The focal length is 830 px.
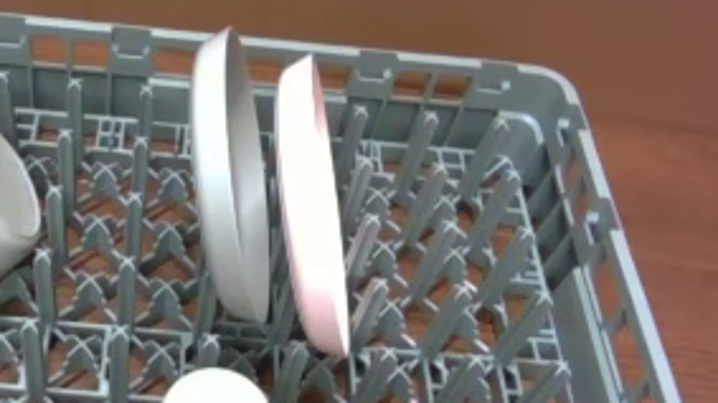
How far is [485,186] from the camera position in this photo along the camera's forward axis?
721 mm

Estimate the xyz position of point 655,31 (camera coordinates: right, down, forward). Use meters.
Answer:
(0.240, -0.138, 0.781)

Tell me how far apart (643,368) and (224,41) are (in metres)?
0.314

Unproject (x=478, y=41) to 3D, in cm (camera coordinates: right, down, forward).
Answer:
(9.7, -13.7, 77.9)

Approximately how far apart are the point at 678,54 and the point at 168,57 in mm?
442

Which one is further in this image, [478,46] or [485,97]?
[478,46]

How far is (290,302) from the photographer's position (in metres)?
0.542

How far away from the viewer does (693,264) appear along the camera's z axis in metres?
0.741

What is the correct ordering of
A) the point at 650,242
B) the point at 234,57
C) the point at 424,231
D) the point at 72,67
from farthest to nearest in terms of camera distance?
the point at 650,242 > the point at 424,231 > the point at 72,67 > the point at 234,57

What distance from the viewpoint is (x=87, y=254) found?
57.4 centimetres

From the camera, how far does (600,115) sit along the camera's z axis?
0.843 metres

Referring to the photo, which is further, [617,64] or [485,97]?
[617,64]

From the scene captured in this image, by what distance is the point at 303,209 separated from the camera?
1.441 ft

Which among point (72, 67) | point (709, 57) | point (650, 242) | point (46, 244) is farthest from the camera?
point (709, 57)

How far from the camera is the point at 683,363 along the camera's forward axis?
0.666 metres

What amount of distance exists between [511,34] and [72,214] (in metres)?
0.411

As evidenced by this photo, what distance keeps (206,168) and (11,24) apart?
27.0cm

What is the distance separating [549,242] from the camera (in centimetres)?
66.1

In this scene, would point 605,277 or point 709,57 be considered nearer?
point 605,277

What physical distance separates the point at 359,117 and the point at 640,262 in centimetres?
25.7

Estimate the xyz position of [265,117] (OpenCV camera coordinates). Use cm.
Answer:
(-7.8, -6.8, 68.2)

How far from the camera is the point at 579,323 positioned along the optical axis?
0.603 m

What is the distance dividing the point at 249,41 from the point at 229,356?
9.57 inches
